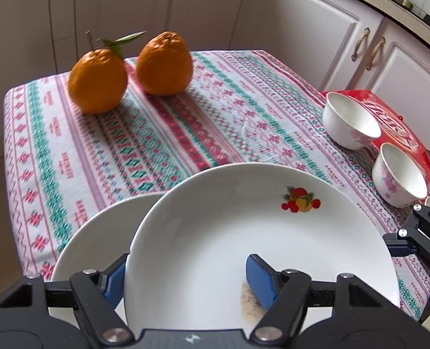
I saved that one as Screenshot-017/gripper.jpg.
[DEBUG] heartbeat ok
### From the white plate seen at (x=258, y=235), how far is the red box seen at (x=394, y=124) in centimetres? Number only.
64.2

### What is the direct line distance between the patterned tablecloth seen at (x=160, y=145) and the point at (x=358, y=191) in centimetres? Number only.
28.1

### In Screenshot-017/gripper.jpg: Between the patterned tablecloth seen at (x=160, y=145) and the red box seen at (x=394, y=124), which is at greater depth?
red box

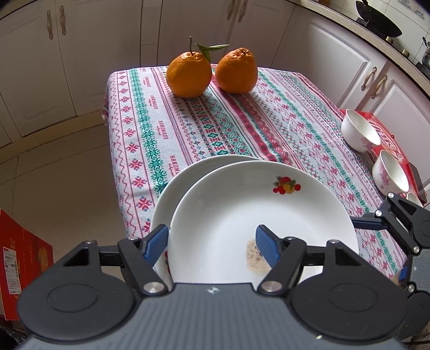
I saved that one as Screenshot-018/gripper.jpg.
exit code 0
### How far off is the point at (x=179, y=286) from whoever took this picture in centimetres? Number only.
6.0

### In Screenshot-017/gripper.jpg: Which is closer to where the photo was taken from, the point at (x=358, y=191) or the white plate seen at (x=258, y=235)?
white plate seen at (x=258, y=235)

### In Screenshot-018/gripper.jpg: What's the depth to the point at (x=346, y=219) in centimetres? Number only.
16.5

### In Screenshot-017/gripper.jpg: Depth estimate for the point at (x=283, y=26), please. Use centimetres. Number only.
93.6

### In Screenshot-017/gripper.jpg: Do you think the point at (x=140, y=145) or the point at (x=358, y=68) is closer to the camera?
point at (x=140, y=145)

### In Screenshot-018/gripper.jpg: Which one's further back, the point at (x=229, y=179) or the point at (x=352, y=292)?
point at (x=229, y=179)

